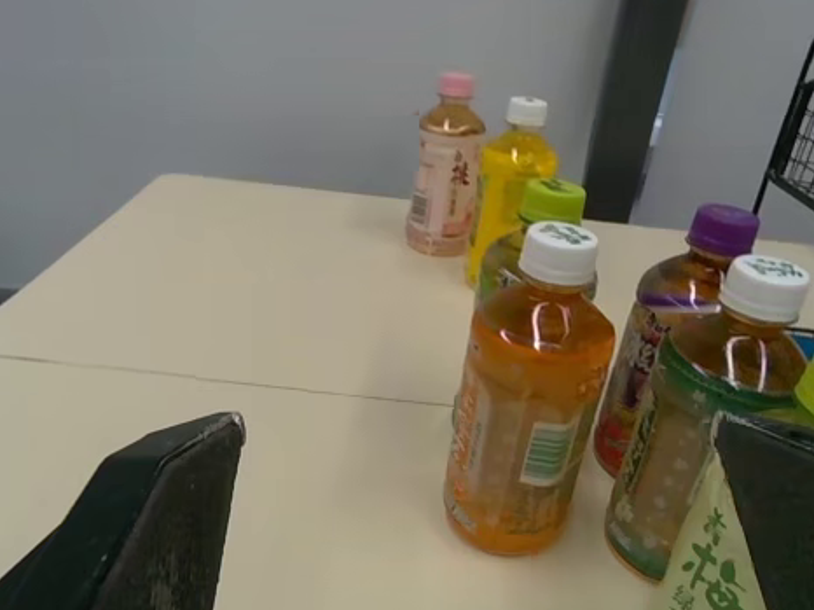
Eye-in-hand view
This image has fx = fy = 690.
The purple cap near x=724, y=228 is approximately 2.9 centimetres in width.
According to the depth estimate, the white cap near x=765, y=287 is 25.6 centimetres from the camera.
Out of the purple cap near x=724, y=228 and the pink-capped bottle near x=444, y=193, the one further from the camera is the pink-capped bottle.
